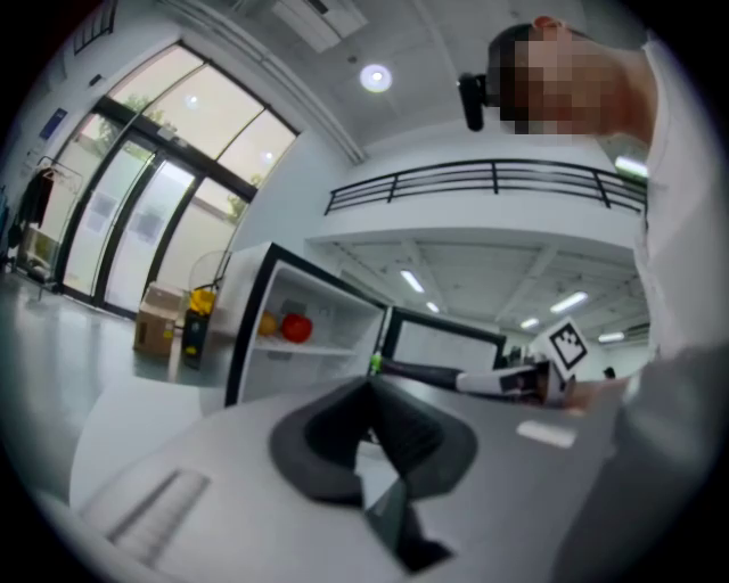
Along the camera's viewing axis, the spot at <504, 278> is 104.6 inches out.
From where the picture was taken, the spot at <360, 290> is about 17.2 inches away.
The spot at <478, 319> and the spot at <301, 326> are 253.7 inches apart.
Weighing the spot at <357, 334> against the spot at <409, 371> for camera distance, the nearer is the spot at <409, 371>.
Looking at the spot at <478, 319> and the spot at <301, 326>, the one further back is the spot at <478, 319>.
The spot at <363, 343> sits 21.0 inches from the camera.
